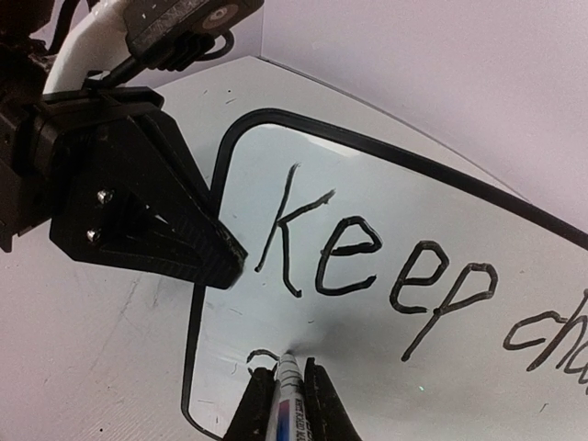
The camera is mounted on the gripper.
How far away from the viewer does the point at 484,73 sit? 417 mm
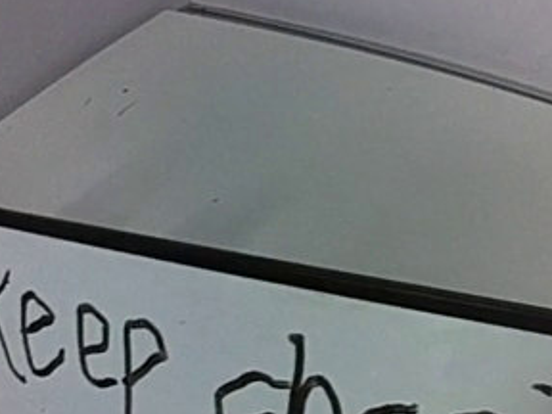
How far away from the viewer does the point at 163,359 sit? 206 mm
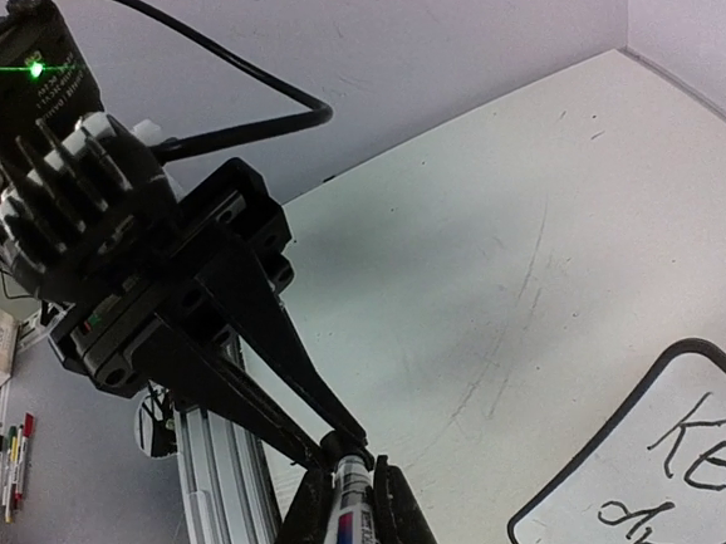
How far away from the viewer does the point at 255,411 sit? 132 mm
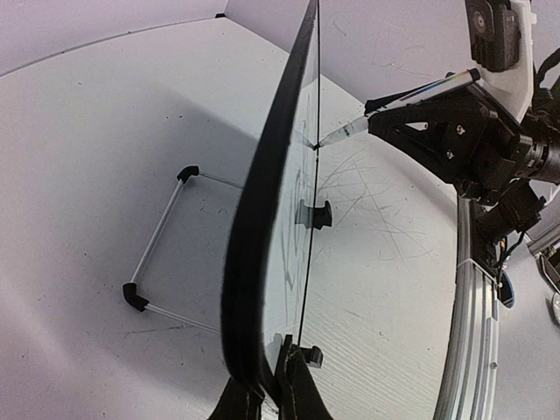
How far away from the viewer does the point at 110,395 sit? 164 mm
